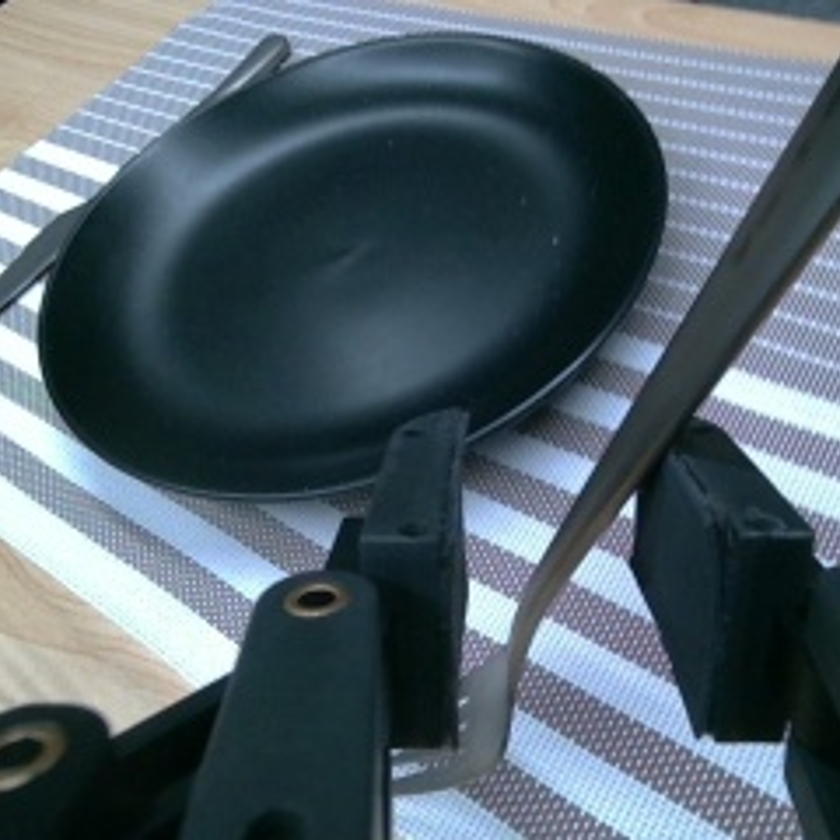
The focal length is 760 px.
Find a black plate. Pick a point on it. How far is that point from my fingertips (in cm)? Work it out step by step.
Where the fingertips would meet: pixel (548, 478), depth ≈ 11.2 cm
Black plate: pixel (358, 260), depth ≈ 26.5 cm
Forward = object depth − fingertip depth = 26.5 − 11.2 = 15.3 cm
Right of the fingertips ≈ -5.4 cm
Down from the fingertips ≈ -6.5 cm
Total distance = √(forward² + right² + down²) = √(15.3² + (-5.4)² + (-6.5)²) = 17.5 cm
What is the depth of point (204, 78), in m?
0.374
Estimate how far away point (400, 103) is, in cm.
30.1
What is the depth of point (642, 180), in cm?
23.7
